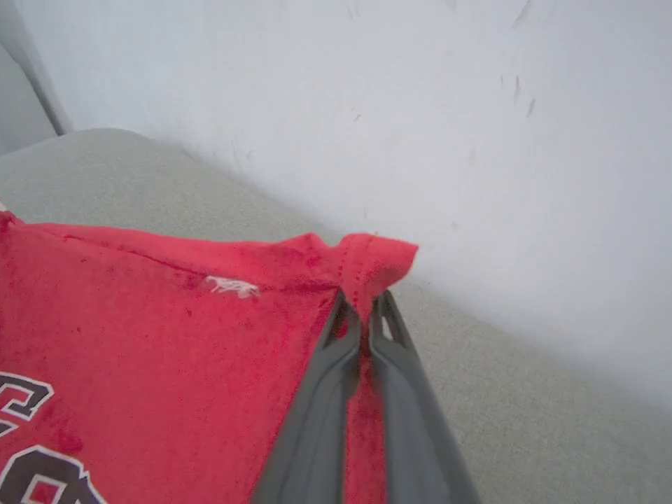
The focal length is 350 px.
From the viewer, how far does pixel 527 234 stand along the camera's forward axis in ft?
1.111

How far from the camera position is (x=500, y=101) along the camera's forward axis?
27.4cm

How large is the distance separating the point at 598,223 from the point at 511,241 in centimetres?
8.4

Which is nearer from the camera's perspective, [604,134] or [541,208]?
[604,134]

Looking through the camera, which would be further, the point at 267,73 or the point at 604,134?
the point at 267,73

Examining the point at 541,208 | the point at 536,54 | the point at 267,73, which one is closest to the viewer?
the point at 536,54

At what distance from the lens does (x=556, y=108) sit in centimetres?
25.2

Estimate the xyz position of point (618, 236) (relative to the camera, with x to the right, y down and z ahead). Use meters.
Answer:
(0.253, -0.014, 0.283)

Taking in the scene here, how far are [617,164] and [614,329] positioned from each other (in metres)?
0.197

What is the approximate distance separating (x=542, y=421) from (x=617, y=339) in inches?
6.27

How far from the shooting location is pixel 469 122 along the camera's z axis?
299mm

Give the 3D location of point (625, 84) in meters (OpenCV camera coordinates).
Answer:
(0.205, -0.119, 0.219)

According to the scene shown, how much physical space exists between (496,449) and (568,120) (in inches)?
10.45

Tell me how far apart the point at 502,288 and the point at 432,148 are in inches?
7.50

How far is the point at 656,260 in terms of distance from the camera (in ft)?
0.905

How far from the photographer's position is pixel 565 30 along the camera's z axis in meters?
0.222

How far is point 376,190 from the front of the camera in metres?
0.414

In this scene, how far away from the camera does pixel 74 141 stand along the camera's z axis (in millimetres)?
527

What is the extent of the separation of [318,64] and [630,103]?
0.278m

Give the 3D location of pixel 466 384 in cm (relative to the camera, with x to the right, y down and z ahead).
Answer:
(11.5, 11.8, 29.5)

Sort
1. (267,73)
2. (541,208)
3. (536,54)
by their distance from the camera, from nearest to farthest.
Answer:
(536,54) < (541,208) < (267,73)

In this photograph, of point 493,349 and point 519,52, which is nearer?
point 519,52

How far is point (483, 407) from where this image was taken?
0.921 ft
